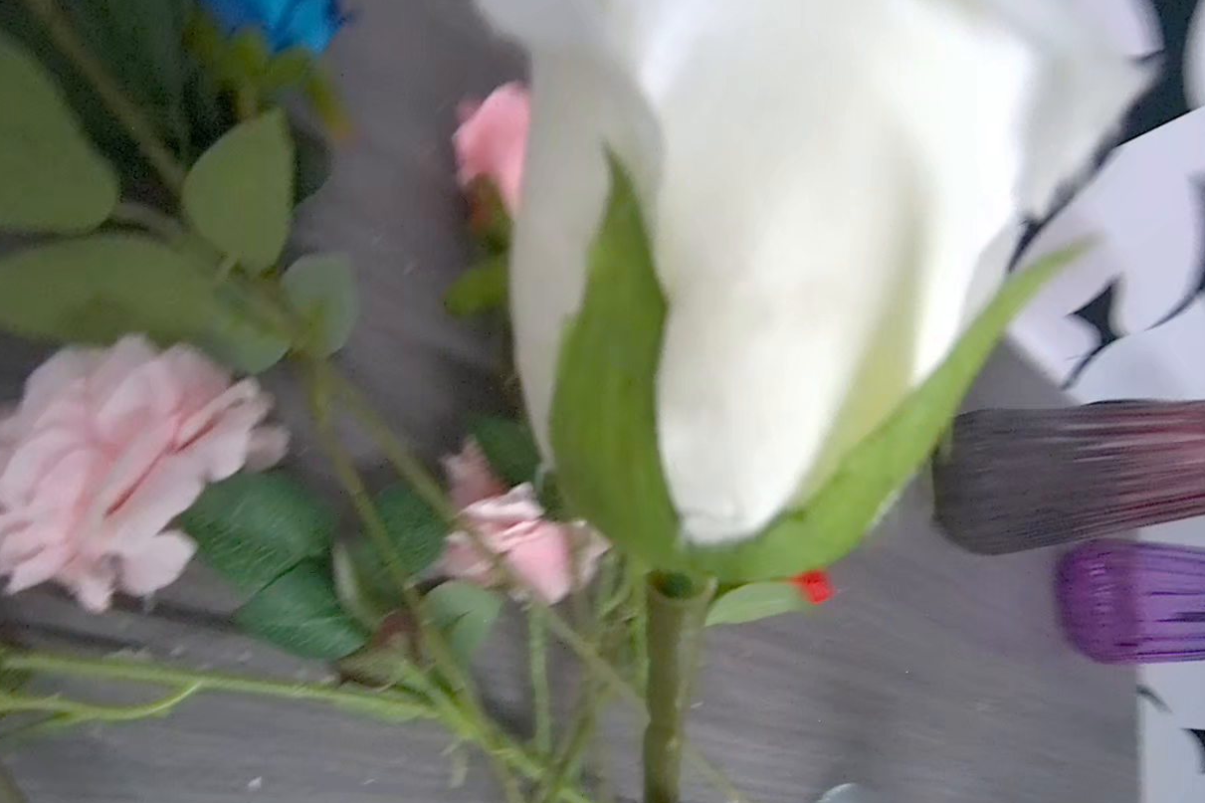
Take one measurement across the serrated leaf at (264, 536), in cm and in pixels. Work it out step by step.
True size ≈ 3.1 cm
Edge pixels: (235, 475), (282, 572)
Size in the image = √((282 − 235)² + (572 − 475)²) = 108 px
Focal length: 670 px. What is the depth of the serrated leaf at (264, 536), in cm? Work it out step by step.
Depth = focal length × true size / size in the image = 670 × 3.1 / 108 = 19.2 cm
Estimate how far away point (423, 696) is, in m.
0.246
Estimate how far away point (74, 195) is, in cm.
18.1
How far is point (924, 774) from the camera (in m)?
0.460
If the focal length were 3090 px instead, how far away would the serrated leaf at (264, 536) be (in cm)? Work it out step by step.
Depth = focal length × true size / size in the image = 3090 × 3.1 / 108 = 88.7 cm
